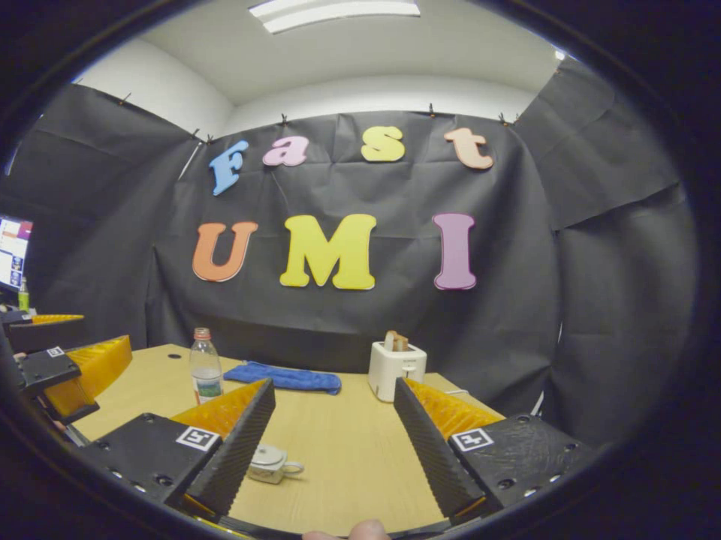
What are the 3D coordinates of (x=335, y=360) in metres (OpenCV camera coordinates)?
(-0.083, 0.356, 0.772)

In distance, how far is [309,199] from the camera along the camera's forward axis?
91.5 centimetres

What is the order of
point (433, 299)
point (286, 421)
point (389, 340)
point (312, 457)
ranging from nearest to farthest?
point (312, 457)
point (286, 421)
point (389, 340)
point (433, 299)

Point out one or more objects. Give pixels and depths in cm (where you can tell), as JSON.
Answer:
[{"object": "small white teapot", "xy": [269, 463]}, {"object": "bottle", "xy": [205, 367], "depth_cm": 31.5}]

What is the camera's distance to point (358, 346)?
775 mm

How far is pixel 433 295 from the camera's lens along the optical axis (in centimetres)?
77.3

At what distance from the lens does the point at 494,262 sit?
75.9 centimetres

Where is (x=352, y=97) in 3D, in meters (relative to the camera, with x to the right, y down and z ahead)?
(-0.016, -1.401, 1.284)

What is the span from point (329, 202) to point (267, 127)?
775 millimetres

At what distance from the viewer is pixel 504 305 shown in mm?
721

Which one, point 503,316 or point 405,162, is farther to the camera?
point 405,162

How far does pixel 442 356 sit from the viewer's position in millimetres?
760

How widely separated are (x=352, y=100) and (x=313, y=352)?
1.761 m

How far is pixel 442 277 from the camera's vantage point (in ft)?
2.505

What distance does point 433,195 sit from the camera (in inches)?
33.65

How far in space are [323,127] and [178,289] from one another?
114.8cm

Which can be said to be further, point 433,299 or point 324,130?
point 324,130

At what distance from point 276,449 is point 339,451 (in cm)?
11.2
